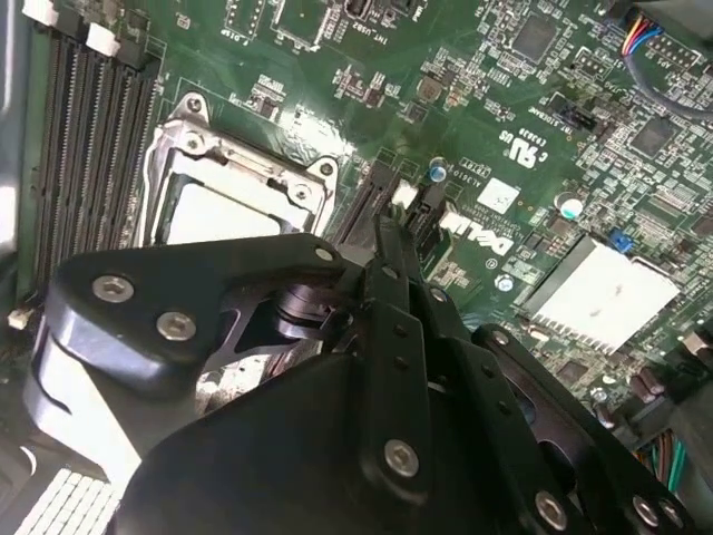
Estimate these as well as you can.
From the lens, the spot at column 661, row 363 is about 214 mm away.
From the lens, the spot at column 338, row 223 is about 188 mm away.
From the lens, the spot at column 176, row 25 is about 155 mm away.
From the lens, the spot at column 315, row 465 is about 66 mm away.
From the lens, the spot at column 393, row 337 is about 93 mm away.
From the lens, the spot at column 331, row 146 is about 173 mm away.
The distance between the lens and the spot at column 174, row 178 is 180 mm.
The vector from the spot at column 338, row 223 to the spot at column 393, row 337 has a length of 101 mm.
